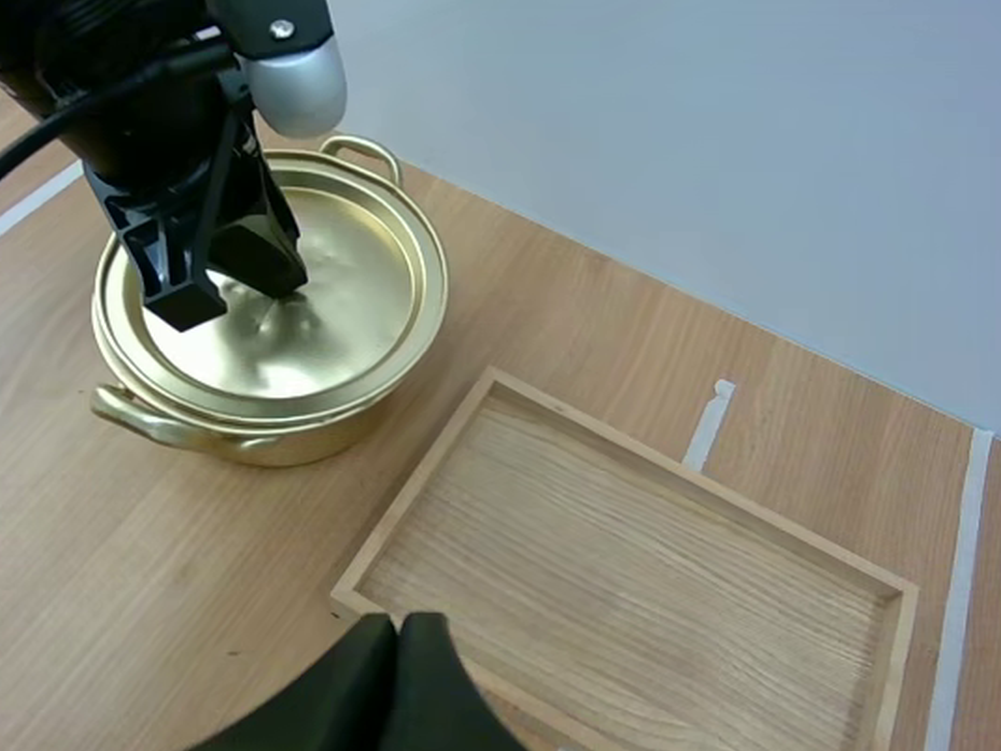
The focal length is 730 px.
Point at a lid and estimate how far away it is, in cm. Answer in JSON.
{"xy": [320, 355], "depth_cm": 34.3}
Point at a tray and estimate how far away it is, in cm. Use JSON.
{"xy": [680, 636], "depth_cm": 36.4}
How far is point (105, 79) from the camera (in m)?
0.208
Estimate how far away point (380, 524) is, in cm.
35.6
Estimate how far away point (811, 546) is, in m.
0.384
